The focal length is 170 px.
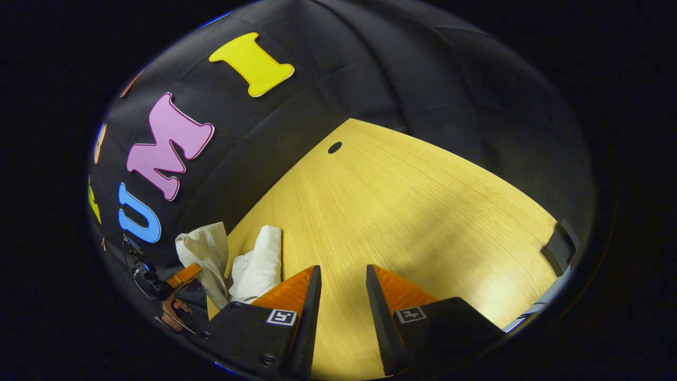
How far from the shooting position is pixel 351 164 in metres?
0.434

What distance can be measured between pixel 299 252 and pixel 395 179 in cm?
28.0

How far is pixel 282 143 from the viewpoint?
0.588 m

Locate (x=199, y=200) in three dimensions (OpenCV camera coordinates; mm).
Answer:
(-534, 24, 483)

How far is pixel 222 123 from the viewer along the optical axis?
0.410 metres

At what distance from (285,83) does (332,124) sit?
281 mm

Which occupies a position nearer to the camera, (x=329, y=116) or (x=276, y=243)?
(x=276, y=243)

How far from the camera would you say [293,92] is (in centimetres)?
48.8

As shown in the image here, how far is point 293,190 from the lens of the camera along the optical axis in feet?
1.768

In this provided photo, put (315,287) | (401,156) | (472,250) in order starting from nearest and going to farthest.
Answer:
(315,287), (472,250), (401,156)

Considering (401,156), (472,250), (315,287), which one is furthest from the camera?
(401,156)

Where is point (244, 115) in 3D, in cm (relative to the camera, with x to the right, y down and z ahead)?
(-31.5, -29.9, 44.3)

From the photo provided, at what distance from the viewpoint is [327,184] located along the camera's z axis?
45.0cm

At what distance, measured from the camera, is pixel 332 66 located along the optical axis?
484 millimetres

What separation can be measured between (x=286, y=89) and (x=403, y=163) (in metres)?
0.489

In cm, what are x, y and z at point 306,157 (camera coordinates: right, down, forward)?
(-12.9, -16.6, 64.1)

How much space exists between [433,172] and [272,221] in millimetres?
478

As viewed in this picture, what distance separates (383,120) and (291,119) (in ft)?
1.258

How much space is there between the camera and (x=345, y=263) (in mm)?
276

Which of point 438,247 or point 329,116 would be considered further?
point 329,116

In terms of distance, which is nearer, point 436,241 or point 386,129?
point 436,241

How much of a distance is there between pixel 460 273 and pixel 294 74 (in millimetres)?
729

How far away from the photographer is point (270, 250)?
37.2 cm
